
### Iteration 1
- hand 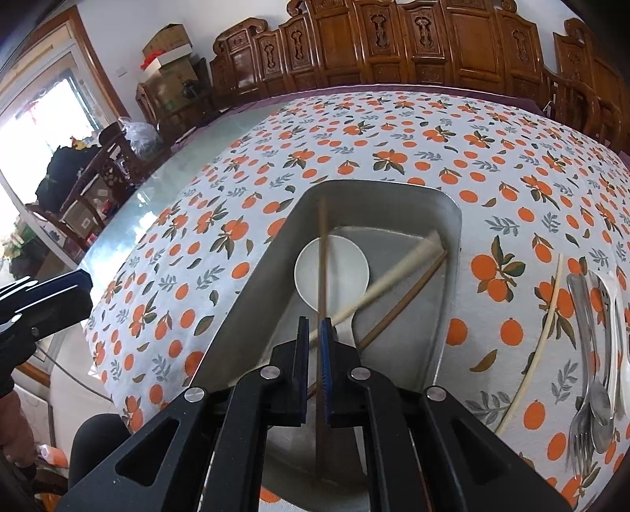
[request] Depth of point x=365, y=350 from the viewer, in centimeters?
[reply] about 15.6cm
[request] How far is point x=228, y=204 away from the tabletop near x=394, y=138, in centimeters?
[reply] about 26.6cm
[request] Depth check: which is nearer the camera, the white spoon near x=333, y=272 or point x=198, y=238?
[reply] the white spoon near x=333, y=272
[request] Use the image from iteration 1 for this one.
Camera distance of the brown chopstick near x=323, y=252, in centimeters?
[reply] about 18.2cm
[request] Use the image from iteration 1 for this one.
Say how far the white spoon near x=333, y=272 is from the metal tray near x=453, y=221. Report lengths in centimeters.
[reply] about 9.6cm

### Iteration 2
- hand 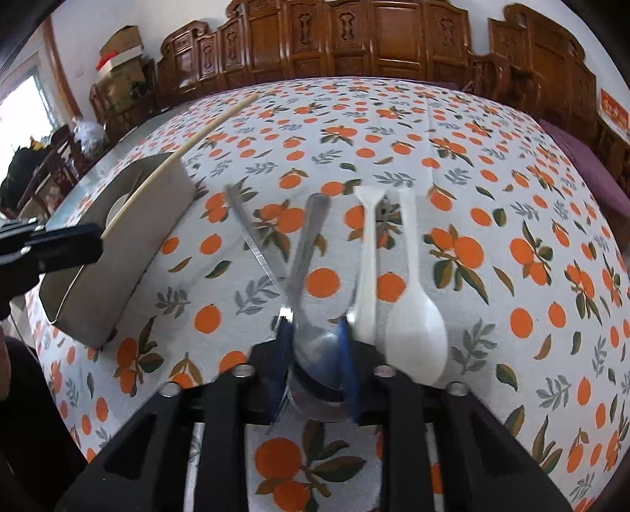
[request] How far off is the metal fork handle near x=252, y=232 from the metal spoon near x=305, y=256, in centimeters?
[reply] about 5.2cm
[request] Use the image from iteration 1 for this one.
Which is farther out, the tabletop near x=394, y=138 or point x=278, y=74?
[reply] point x=278, y=74

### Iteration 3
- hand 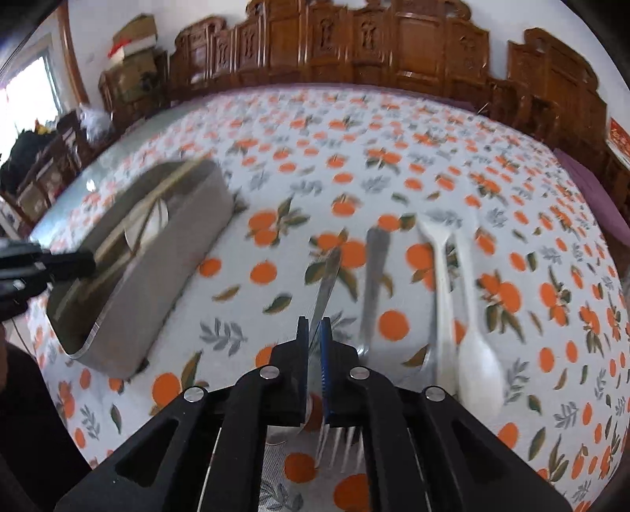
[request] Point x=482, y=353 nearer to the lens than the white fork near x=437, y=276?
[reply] yes
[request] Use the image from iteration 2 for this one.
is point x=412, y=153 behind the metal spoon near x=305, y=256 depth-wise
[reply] yes
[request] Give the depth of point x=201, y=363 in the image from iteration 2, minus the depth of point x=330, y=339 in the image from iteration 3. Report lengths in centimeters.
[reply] 2.8cm
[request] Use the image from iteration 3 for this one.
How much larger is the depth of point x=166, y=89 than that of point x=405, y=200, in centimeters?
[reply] about 105.2cm
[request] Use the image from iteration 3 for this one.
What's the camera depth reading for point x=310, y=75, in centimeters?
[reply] about 99.1cm
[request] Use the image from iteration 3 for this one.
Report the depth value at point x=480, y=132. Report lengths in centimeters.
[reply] about 33.6cm
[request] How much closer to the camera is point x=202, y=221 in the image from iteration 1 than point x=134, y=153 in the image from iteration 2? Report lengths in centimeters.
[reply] 11.9cm
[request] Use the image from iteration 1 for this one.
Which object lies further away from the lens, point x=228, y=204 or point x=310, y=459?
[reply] point x=228, y=204
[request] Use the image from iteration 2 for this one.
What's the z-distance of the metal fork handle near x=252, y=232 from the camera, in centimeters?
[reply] about 18.7cm
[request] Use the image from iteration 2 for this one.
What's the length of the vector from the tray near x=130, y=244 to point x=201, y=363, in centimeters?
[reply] about 12.1cm
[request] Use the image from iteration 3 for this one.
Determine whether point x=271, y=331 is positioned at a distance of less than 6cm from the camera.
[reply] no
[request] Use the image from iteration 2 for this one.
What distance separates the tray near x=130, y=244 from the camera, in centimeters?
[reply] about 16.4cm
